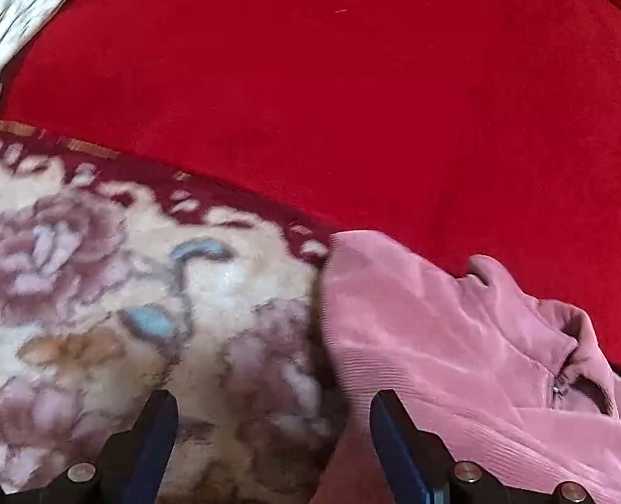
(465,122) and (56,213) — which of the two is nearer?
(56,213)

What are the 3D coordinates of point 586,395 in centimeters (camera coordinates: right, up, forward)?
(22.5, -10.4, 23.3)

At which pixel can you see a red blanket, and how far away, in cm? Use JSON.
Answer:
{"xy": [399, 73], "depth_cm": 37.6}

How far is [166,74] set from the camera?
36.6 cm

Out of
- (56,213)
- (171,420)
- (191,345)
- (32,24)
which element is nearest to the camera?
(171,420)

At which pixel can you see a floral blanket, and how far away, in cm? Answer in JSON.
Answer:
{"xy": [22, 318], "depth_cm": 16.8}

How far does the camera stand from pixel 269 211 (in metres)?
0.320

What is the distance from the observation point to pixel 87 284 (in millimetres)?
203

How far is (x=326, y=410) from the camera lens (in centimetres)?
19.3

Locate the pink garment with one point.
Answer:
(474, 368)

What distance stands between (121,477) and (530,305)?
13.69 inches

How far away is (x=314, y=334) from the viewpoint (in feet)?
0.754

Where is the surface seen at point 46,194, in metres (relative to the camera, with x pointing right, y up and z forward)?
(-0.214, 0.054, 0.260)

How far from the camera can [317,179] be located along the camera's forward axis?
0.373 meters

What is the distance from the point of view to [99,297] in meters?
0.197

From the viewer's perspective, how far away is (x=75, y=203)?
0.859 feet

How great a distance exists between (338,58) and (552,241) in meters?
0.307

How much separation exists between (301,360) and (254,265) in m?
0.074

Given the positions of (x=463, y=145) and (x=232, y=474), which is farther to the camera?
(x=463, y=145)

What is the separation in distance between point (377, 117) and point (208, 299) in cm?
26.5
